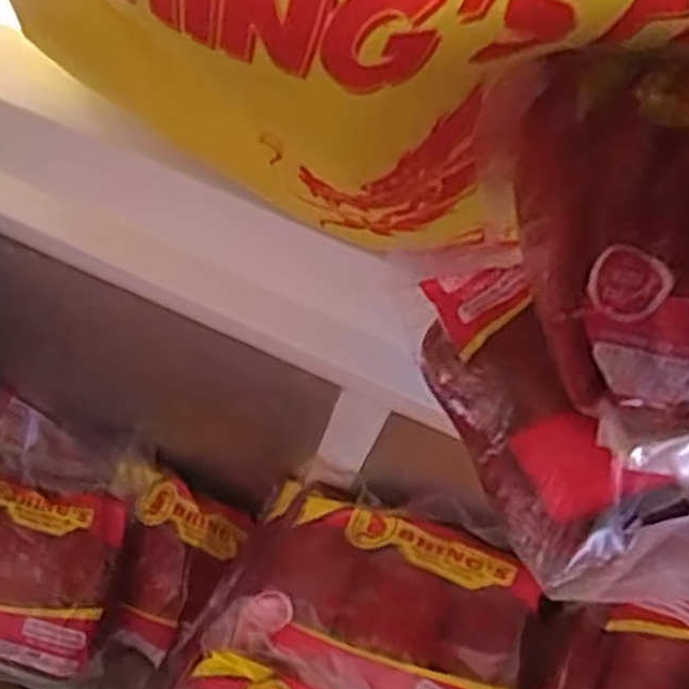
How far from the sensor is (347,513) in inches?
16.39

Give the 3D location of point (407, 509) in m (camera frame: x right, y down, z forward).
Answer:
(0.028, 0.080, 0.409)

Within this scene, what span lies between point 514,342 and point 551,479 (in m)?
0.051

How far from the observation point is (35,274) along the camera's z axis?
16.19 inches

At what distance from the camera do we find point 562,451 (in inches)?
9.25

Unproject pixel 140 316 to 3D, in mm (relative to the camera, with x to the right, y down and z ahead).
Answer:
(-103, -13, 424)

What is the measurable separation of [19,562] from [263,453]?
15.0 centimetres

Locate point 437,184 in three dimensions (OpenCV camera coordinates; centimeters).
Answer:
(2.7, -4.8, 29.1)

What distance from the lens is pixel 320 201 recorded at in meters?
0.309

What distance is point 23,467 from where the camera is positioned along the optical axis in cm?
49.6

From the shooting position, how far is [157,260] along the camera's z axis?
0.408 meters

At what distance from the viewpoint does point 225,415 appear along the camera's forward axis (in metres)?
0.456

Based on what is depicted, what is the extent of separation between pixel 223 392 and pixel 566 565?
0.255 metres

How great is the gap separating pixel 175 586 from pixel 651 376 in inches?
13.16

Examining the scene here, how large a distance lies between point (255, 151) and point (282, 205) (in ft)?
0.115

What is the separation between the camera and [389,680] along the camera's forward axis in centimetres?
35.0

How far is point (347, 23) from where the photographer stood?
0.643 ft

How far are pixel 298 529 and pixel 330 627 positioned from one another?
58 millimetres
